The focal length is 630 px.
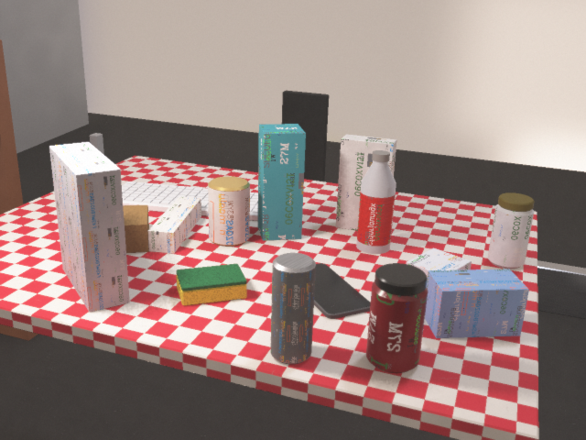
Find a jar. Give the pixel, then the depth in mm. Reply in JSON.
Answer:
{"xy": [396, 317], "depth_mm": 754}

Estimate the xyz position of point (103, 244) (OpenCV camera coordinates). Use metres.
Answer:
(-0.263, 0.034, 0.879)

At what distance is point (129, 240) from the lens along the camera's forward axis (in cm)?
108.4

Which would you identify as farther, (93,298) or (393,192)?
(393,192)

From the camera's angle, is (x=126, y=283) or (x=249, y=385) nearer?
(x=249, y=385)

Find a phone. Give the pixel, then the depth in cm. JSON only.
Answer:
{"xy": [336, 294], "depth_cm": 95.9}

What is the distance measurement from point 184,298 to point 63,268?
235 mm

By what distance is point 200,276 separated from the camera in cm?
95.2

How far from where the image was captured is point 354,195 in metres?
1.20

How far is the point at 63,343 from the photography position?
8.234 ft

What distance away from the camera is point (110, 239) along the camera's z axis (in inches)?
34.74

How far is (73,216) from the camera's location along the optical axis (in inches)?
34.80

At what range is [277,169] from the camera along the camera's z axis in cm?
111.5

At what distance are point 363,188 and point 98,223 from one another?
0.46 m

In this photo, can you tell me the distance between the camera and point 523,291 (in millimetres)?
854

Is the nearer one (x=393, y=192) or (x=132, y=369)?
(x=393, y=192)

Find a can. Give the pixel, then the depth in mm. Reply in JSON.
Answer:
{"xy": [229, 211], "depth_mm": 1104}

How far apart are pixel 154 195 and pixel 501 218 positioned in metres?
0.69

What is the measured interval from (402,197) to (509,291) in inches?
22.88

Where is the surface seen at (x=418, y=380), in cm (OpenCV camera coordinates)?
(15.4, 19.7, 77.6)

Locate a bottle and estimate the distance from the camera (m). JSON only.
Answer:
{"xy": [376, 206], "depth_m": 1.091}
